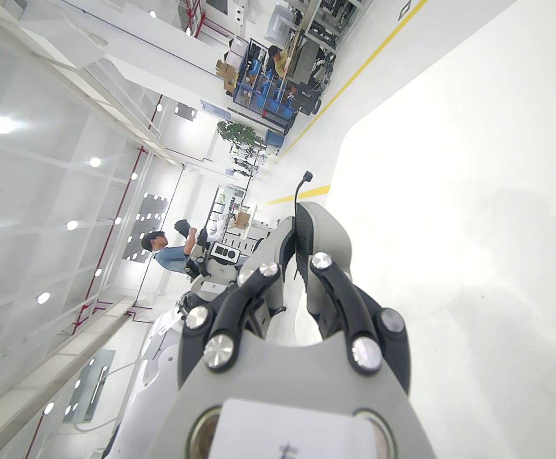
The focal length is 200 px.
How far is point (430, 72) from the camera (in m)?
0.336
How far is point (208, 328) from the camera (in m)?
0.067
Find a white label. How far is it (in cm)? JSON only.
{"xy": [252, 429], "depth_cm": 4.4}
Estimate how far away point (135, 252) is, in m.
5.980
